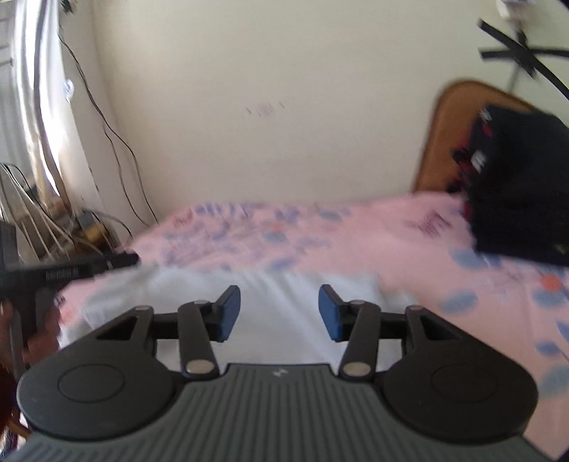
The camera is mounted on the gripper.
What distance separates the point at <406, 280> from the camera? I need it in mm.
236 millimetres
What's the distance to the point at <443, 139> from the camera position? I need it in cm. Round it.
33 centimetres
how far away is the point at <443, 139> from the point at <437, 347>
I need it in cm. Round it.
37 centimetres
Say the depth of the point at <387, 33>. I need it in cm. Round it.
26 centimetres
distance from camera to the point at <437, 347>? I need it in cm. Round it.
6 centimetres
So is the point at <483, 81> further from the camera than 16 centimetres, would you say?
Yes
